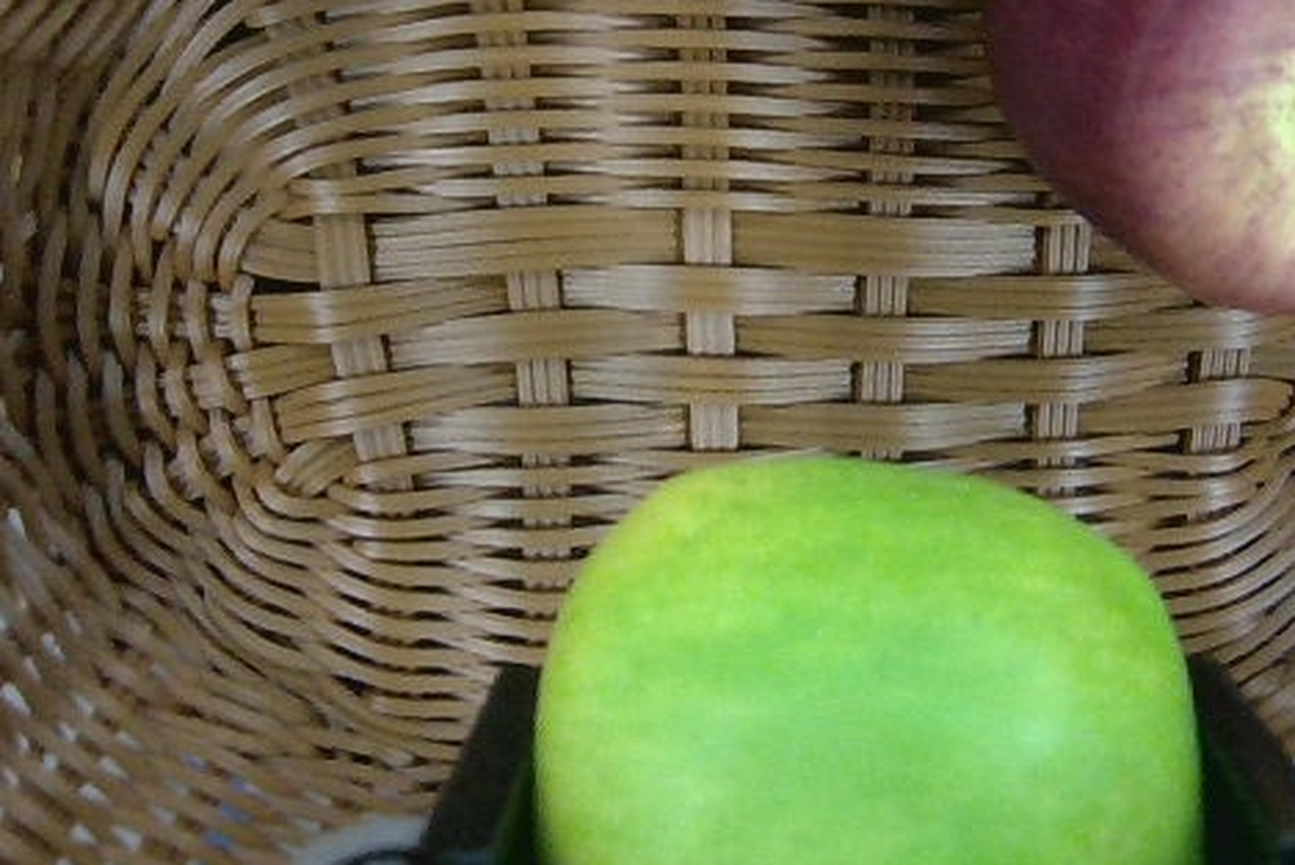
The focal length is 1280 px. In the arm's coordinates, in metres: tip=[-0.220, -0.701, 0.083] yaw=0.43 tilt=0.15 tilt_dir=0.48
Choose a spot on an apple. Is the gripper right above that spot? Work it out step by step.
Apple: pixel (1288, 40)
Where the gripper would land: (851, 716)
Offset right in the picture ≈ 0.058 m
Offset up in the picture ≈ 0.083 m
Picture right, in the arm's axes = (cos(yaw), sin(yaw)) = (cos(0.43), sin(0.43)) = (0.909, 0.417)
Picture up, in the arm's axes = (-sin(yaw), cos(yaw)) = (-0.417, 0.909)
Move = offset right × picture right + offset up × picture up = 0.058 × (0.909, 0.417) + 0.083 × (-0.417, 0.909) = (0.018, 0.100) m
Target = tip + move = (-0.220, -0.701) + (0.018, 0.100) = (-0.202, -0.601) m
Length of the move = √(0.018² + 0.100²) = 0.102 m
Lined up (within 0.02 m)? 0.102 ≥ 0.02, so no
